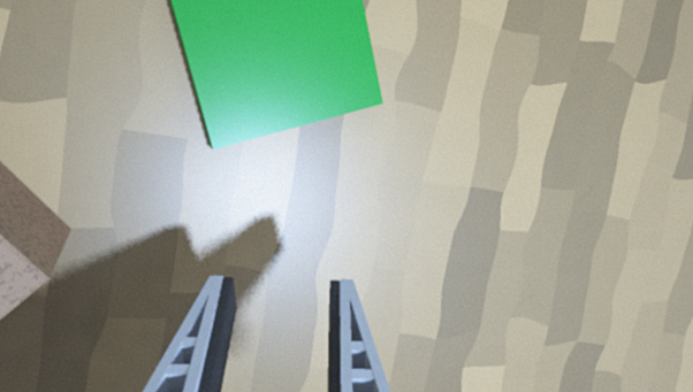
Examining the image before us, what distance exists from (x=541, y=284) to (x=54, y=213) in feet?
0.54

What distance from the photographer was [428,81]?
174 millimetres

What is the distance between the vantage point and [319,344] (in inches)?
6.93

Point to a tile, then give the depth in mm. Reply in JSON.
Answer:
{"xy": [272, 29], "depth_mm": 148}

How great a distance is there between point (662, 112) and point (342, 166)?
0.13 meters

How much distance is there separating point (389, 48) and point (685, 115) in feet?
0.43

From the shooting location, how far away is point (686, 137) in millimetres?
220

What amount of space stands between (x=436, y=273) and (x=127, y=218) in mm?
101

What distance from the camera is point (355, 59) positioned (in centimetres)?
15.9

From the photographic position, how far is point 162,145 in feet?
0.48

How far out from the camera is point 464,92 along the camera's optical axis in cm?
18.0

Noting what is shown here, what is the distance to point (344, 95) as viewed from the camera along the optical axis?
0.16 metres

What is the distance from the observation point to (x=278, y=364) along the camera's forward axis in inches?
6.77

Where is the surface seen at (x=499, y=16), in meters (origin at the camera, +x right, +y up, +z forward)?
(0.050, 0.059, 0.179)

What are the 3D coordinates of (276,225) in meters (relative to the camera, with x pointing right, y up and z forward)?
(-0.021, -0.009, 0.164)
